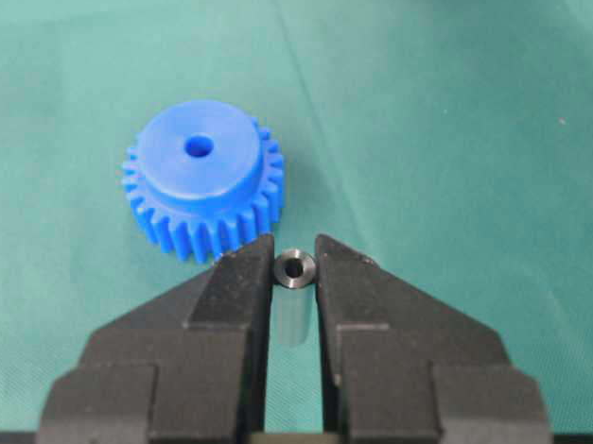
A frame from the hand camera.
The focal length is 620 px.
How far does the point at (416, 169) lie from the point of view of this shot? 33.9 centimeters
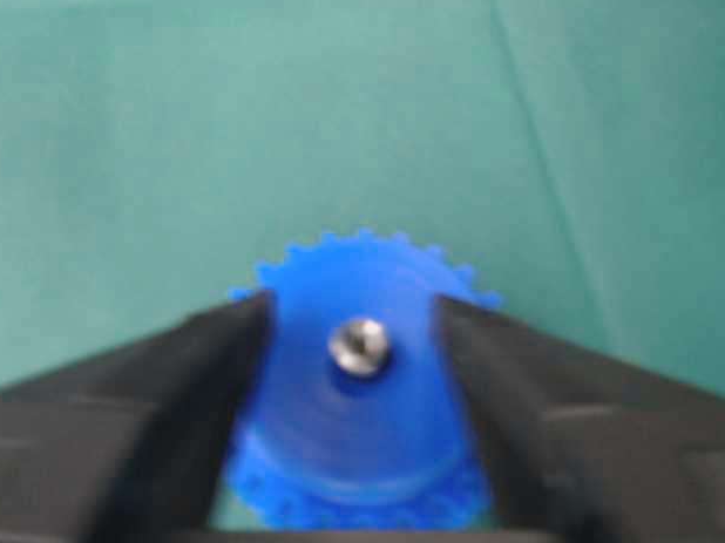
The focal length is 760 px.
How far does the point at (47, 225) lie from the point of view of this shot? 23.1 centimeters
